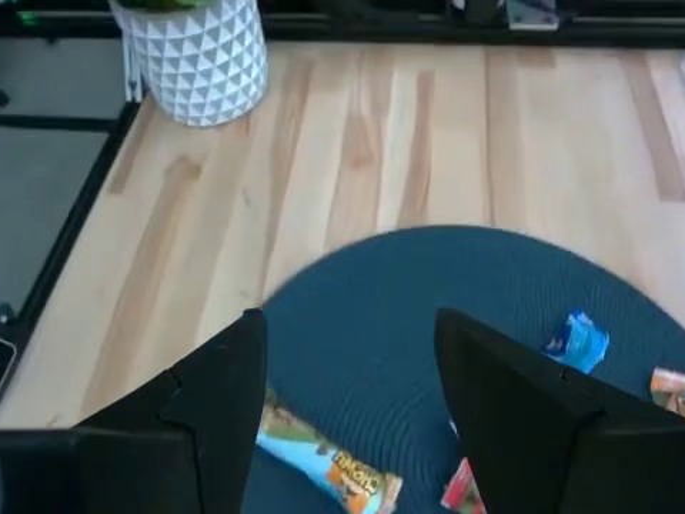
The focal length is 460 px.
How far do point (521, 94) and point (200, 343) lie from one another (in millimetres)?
396

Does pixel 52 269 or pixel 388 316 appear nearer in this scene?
pixel 388 316

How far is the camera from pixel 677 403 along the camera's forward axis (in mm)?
308

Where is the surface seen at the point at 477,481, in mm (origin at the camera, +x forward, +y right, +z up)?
(87, 25, -41)

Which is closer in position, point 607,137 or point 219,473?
point 219,473

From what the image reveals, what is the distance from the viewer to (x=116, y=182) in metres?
0.449

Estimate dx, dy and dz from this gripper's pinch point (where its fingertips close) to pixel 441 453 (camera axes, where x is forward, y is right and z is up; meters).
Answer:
(0.205, 0.062, -0.113)

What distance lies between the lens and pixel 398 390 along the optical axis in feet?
1.104

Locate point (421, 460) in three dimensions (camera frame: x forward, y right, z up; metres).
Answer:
(0.313, 0.052, -0.135)

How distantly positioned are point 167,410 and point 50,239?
1.488 feet

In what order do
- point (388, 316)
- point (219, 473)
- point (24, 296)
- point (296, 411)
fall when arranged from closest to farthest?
1. point (219, 473)
2. point (296, 411)
3. point (388, 316)
4. point (24, 296)

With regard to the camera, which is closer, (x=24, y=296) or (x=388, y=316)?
(x=388, y=316)

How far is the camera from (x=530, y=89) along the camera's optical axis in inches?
19.18

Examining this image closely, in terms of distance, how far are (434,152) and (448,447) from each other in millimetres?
265

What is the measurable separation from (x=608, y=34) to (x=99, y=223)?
0.558 m

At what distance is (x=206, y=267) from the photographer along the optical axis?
39.6cm

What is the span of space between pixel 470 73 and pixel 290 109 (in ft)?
0.645

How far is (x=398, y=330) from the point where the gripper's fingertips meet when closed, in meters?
0.255

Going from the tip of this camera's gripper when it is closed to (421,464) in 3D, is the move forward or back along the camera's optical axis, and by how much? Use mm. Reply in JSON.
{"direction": "forward", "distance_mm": 202}

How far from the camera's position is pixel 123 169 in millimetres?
457

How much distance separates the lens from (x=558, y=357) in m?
0.329

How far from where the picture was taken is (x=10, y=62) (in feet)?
6.223

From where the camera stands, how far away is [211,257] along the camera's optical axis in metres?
0.401

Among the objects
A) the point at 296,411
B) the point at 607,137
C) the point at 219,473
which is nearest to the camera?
the point at 219,473

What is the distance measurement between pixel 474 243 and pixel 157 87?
0.337 metres

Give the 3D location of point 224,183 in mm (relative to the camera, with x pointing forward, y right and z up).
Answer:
(442, -114, 71)

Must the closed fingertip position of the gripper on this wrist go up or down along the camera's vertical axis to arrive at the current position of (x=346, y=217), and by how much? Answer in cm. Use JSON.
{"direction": "up", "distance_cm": 5.3}
